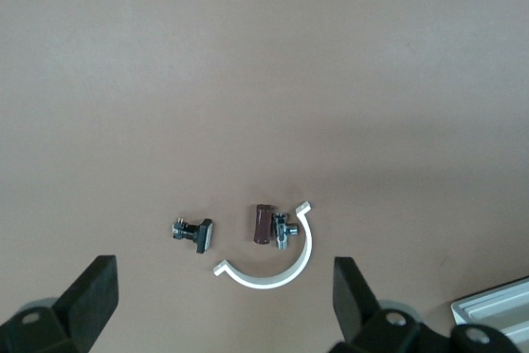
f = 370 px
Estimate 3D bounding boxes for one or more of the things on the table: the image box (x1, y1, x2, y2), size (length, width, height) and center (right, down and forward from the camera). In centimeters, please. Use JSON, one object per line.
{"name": "brown cylinder", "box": [254, 204, 274, 245], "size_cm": [6.1, 2.7, 2.7], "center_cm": [-0.2, 7.7, 62.9]}
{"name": "dark metal pipe fitting", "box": [273, 214, 299, 251], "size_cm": [5.9, 3.6, 2.0], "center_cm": [3.5, 9.1, 63.8]}
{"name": "white curved handle", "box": [213, 201, 312, 289], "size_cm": [19.4, 9.5, 2.7], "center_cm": [1.8, 13.3, 64.4]}

